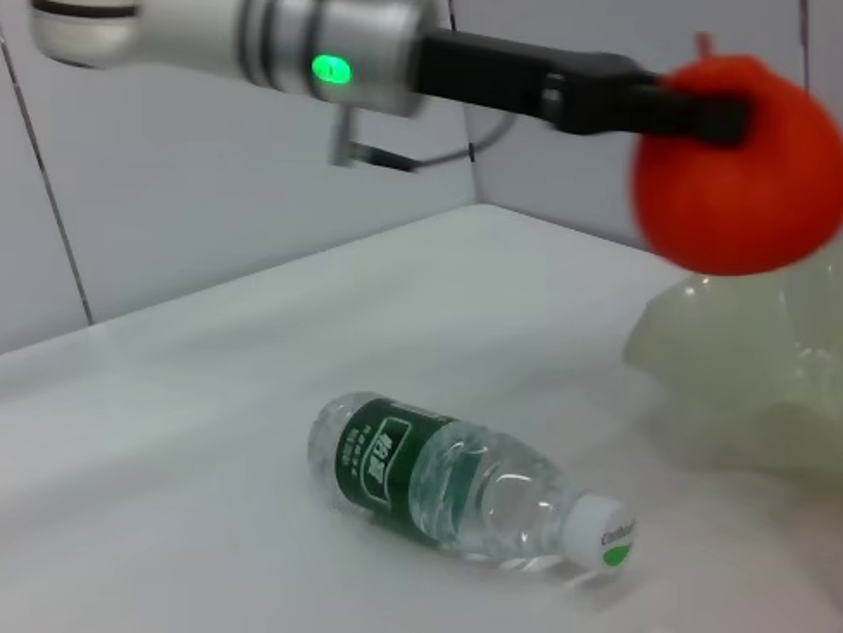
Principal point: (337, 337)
From the gripper camera's point of view, where exactly is the bottle? Please answer with x, y, z in cm using the axes x forward, y left, z up.
Answer: (48.3, -5.9, -7.0)
